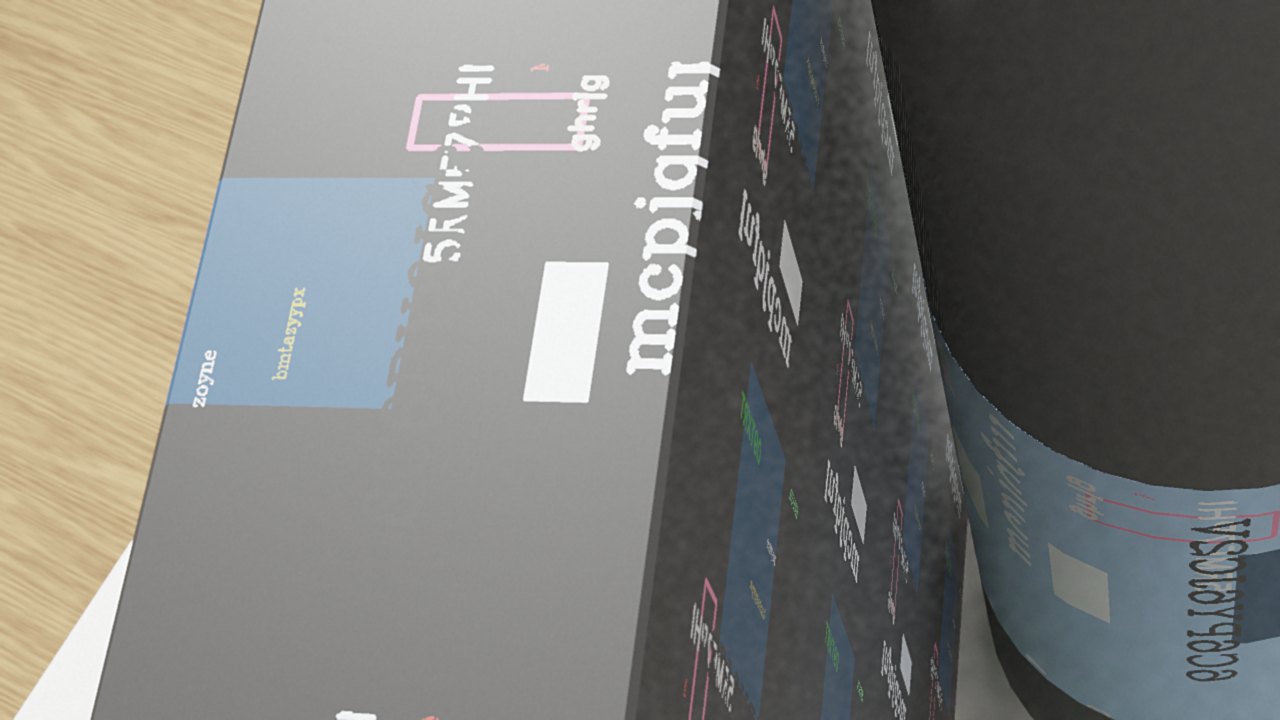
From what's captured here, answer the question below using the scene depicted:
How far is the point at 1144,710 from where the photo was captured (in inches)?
16.52

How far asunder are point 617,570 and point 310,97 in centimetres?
6.5

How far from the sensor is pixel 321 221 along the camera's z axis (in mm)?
227

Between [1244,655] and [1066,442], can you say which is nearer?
[1066,442]

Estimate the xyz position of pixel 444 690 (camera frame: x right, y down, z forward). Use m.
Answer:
(-0.017, 0.029, 0.201)

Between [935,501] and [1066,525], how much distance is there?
0.250 feet

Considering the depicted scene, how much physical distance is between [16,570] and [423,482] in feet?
4.15

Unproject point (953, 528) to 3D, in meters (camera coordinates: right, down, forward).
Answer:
(0.065, 0.035, 0.468)

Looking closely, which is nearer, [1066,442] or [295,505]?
[295,505]

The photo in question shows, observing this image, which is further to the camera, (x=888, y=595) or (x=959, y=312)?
(x=888, y=595)

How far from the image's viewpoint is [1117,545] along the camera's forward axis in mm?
354

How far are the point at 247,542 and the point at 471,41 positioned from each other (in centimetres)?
5.8

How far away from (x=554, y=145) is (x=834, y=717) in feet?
0.38

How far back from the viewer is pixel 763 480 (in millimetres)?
255

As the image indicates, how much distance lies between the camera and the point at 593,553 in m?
0.20

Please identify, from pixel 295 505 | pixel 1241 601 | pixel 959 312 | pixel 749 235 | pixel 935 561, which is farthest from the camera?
pixel 935 561

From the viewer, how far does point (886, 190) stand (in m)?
0.35

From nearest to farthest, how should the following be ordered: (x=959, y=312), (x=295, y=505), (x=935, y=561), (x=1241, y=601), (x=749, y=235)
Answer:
(x=295, y=505), (x=749, y=235), (x=959, y=312), (x=1241, y=601), (x=935, y=561)

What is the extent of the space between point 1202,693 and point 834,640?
0.12m

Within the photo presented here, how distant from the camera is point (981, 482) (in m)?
0.38

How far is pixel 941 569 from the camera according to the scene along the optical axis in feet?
1.46

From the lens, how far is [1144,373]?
29.8 cm

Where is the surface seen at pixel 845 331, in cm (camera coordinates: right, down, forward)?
(2.9, -0.4, 31.4)
